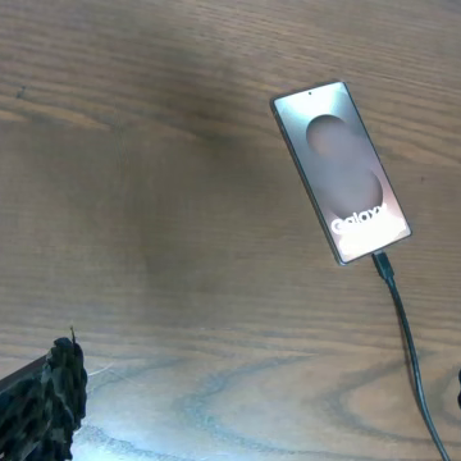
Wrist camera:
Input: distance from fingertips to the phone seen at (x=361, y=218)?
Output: ~29.1 cm
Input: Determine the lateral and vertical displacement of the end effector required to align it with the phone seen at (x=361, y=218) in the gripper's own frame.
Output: right 7.2 cm; down 8.2 cm
